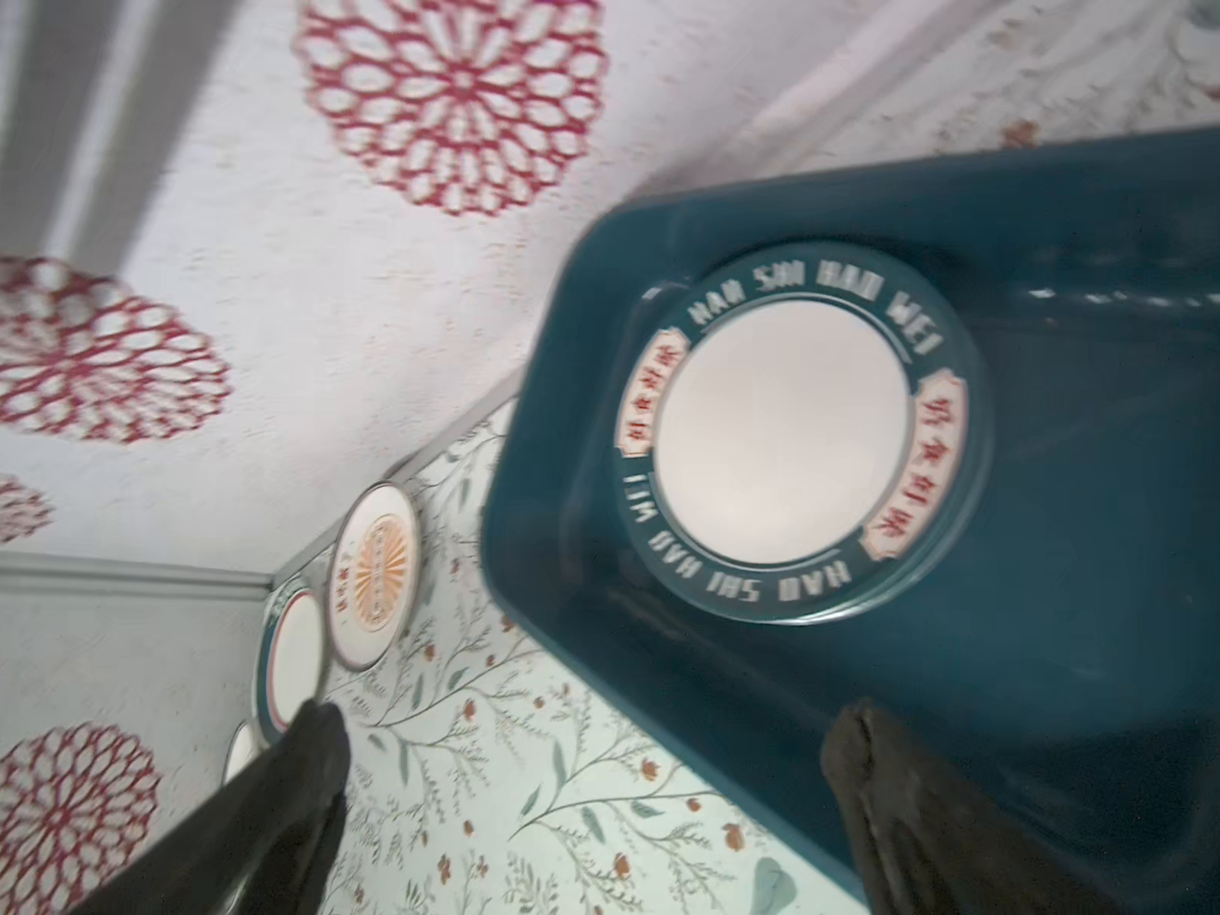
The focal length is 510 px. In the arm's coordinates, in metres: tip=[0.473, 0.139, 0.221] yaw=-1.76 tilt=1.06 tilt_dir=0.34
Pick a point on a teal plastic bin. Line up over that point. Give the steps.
Teal plastic bin: pixel (1141, 474)
Spot straight below the gripper: (885, 691)
Gap right in the picture ≈ 0.104 m
Gap up in the picture ≈ 0.073 m
Picture right, in the arm's axes = (cos(yaw), sin(yaw)) = (cos(-1.76), sin(-1.76)) = (-0.188, -0.982)
Picture up, in the arm's axes = (-sin(yaw), cos(yaw)) = (0.982, -0.188)
Move = gap right × picture right + gap up × picture up = 0.104 × (-0.188, -0.982) + 0.073 × (0.982, -0.188) = (0.052, -0.116) m
New position = tip + move = (0.473, 0.139) + (0.052, -0.116) = (0.525, 0.023) m
Length of the move = √(0.052² + (-0.116)²) = 0.127 m
Already lined up (within 0.02 m)? 0.127 ≥ 0.02, so no
